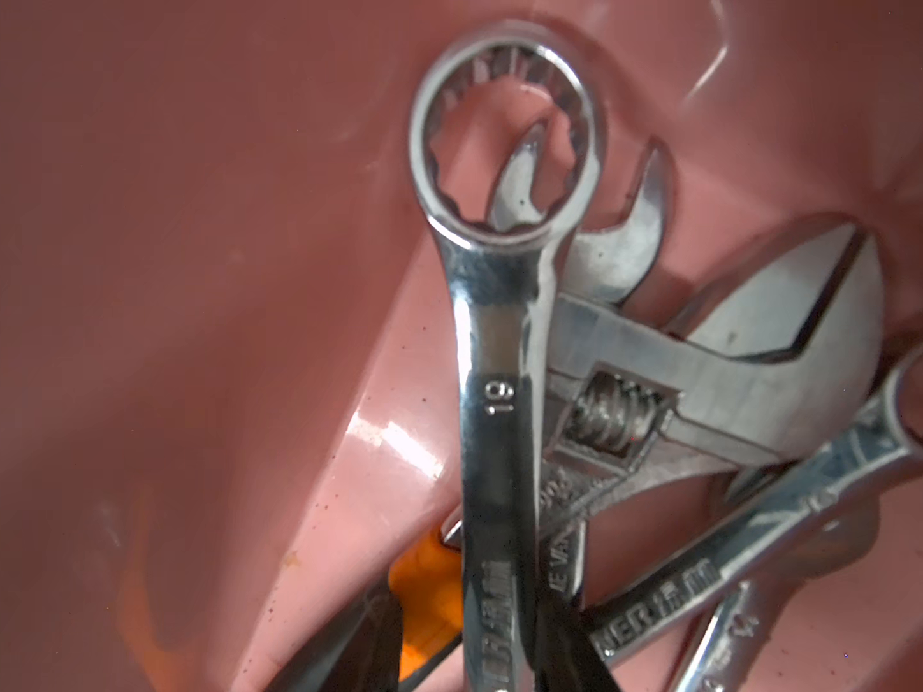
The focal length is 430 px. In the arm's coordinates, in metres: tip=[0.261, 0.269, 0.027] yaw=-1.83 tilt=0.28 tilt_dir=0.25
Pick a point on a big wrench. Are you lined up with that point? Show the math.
Big wrench: pixel (497, 266)
Going straight down, the gripper lands at: (480, 623)
Offset right in the image ~ 0.004 m
Offset up in the image ~ 0.072 m
Image right, in the arm's axes = (cos(yaw), sin(yaw)) = (cos(-1.83), sin(-1.83)) = (-0.256, -0.967)
Image up, in the arm's axes = (-sin(yaw), cos(yaw)) = (0.967, -0.256)
Move = offset right * image right + offset up * image up = 0.004 * (-0.256, -0.967) + 0.072 * (0.967, -0.256) = (0.069, -0.022) m
Goal = tip + move = (0.261, 0.269) + (0.069, -0.022) = (0.330, 0.247) m
Length of the move = sqrt(0.069**2 + (-0.022)**2) = 0.072 m
Lined up (within 0.02 m)? 0.072 >= 0.02, so no
